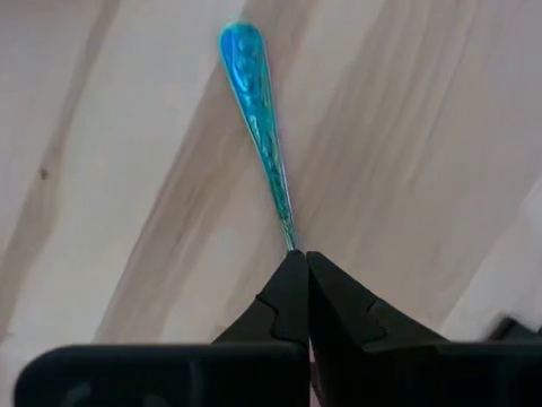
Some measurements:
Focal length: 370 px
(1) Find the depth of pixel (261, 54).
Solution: 5.5 in
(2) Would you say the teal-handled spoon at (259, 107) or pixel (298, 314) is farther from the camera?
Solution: The teal-handled spoon at (259, 107)
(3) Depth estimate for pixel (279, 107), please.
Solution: 5.7 in
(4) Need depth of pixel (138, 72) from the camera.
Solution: 5.5 in
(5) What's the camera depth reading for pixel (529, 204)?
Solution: 6.2 in
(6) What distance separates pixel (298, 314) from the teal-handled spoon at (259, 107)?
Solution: 3.7 in
